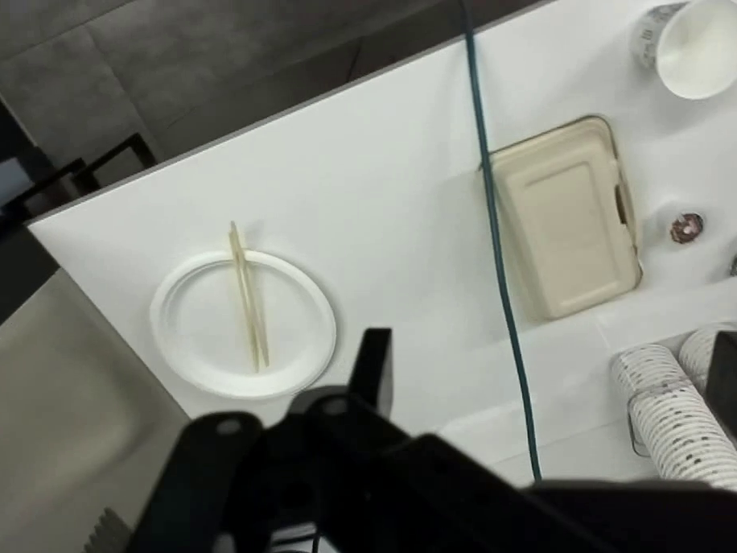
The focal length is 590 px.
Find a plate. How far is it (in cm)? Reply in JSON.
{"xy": [196, 315], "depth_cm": 74.7}
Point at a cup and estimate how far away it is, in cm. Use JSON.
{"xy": [693, 39], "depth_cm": 53.0}
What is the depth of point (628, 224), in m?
0.670
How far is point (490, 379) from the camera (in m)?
0.841
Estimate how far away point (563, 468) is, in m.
0.881
